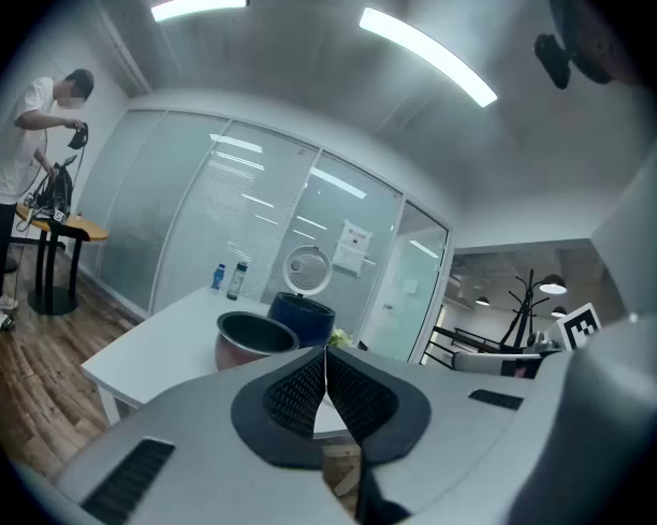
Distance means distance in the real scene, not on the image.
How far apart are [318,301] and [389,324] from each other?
1.530 m

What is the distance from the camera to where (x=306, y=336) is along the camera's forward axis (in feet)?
1.812

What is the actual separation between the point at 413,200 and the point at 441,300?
1.371 meters

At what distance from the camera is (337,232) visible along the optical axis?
63.52 inches

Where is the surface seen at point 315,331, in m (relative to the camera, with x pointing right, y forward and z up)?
(-0.048, 0.566, -0.251)

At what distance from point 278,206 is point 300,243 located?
40.7 centimetres

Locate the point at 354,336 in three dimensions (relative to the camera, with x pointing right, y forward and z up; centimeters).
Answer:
(28.7, 165.6, -80.0)

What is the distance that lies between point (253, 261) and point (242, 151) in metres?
1.155

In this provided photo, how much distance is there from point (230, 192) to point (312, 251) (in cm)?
116.1

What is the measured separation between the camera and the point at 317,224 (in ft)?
5.124

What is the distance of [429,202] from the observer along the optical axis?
1.923 metres

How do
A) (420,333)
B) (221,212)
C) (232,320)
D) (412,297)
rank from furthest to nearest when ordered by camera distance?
(412,297) > (420,333) > (221,212) > (232,320)

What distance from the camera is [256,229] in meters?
1.409

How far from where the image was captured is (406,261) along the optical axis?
2.185 meters

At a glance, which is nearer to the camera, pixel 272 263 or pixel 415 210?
pixel 272 263

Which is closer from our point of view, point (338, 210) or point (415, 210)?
point (338, 210)

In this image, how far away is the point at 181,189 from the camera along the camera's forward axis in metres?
1.209

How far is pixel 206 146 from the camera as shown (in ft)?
4.151

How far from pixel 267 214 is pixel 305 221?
1.189ft

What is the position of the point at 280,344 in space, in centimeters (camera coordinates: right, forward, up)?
(-15.4, 48.2, -26.5)

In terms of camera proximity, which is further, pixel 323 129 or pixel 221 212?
pixel 323 129

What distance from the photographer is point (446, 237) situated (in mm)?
2059

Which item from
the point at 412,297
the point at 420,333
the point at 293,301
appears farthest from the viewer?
the point at 412,297
